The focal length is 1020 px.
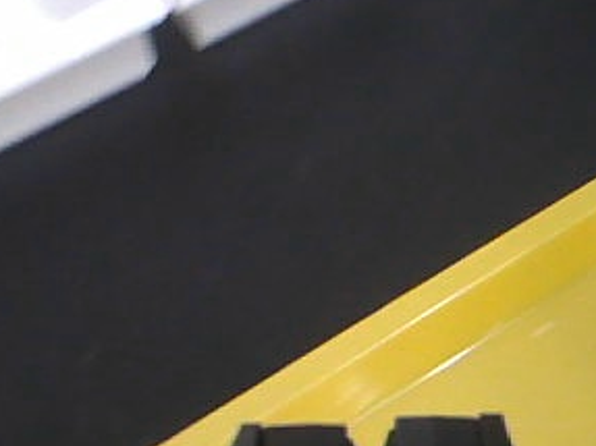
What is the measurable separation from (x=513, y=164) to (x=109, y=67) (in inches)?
8.24

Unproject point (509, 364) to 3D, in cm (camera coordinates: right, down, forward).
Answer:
(9.0, 6.0, 42.8)

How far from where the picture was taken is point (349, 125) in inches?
20.30

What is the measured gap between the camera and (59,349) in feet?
1.521

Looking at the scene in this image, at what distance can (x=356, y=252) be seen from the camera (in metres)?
0.472

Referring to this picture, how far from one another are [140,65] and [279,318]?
0.550 feet

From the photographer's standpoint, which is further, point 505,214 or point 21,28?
point 21,28

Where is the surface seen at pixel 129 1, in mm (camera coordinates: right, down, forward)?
(-78, -104, 490)

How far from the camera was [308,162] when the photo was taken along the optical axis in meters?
0.506

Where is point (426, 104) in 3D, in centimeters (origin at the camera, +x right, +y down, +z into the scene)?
(6.6, -6.0, 51.8)

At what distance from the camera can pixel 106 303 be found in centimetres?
47.3

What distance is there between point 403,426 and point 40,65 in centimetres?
40.6

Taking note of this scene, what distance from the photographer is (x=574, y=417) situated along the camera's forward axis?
413 mm

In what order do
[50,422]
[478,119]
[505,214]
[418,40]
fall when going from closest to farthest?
[50,422], [505,214], [478,119], [418,40]

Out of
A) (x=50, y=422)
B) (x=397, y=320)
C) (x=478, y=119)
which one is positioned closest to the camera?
(x=397, y=320)

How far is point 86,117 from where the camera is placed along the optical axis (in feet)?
1.769

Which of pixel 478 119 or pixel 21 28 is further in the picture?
pixel 21 28

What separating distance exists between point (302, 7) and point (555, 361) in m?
0.250

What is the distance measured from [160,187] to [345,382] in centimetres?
15.4

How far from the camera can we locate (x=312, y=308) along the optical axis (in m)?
0.457

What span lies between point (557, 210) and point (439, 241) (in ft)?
0.196

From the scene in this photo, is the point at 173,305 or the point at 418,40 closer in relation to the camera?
the point at 173,305

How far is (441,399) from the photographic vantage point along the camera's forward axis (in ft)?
1.387
